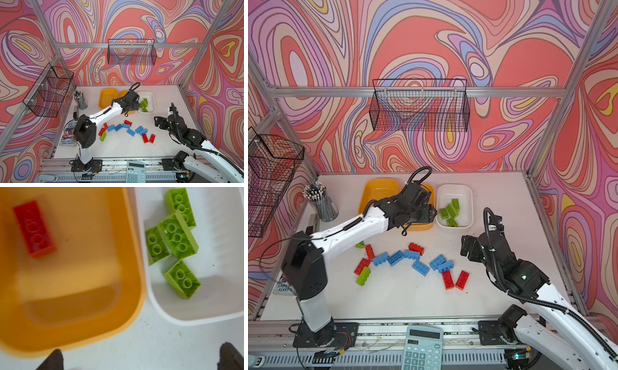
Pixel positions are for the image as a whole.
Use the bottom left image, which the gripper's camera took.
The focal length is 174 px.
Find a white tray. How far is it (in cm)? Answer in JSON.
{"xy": [198, 317], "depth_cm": 21.1}
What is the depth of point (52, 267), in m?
0.237
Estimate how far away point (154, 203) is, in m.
0.289
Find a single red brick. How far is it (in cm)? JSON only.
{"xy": [34, 229], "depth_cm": 22.0}
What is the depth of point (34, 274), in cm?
23.0
